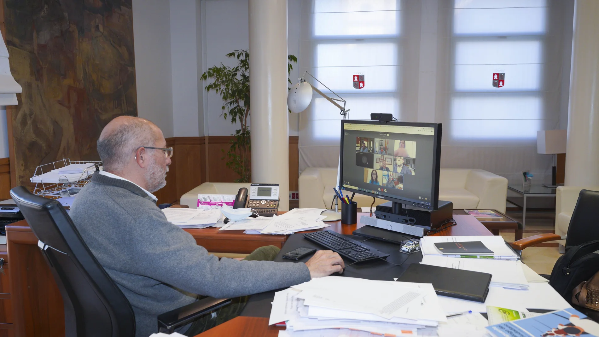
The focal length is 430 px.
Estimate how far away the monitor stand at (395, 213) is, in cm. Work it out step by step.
Edge pixels: (375, 211), (415, 219)
Real size ≈ 19.2 cm
Size in pixels = √((415 - 375)² + (219 - 211)²) = 41 px
Depth = focal length × real size / size in pixels = 430 × 19.2 / 41 = 201.4 cm
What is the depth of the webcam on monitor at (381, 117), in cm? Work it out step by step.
Edge pixels: (370, 116), (393, 117)
Real size ≈ 10.2 cm
Size in pixels = √((393 - 370)² + (117 - 116)²) = 23 px
Depth = focal length × real size / size in pixels = 430 × 10.2 / 23 = 190.7 cm
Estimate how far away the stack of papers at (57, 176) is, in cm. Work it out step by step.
Edge pixels: (30, 179), (93, 173)
Real size ≈ 34.5 cm
Size in pixels = √((93 - 30)² + (179 - 173)²) = 63 px
Depth = focal length × real size / size in pixels = 430 × 34.5 / 63 = 235.5 cm
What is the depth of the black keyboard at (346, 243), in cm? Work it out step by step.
Edge pixels: (304, 234), (388, 255)
Real size ≈ 33.7 cm
Size in pixels = √((388 - 304)² + (255 - 234)²) = 87 px
Depth = focal length × real size / size in pixels = 430 × 33.7 / 87 = 166.6 cm
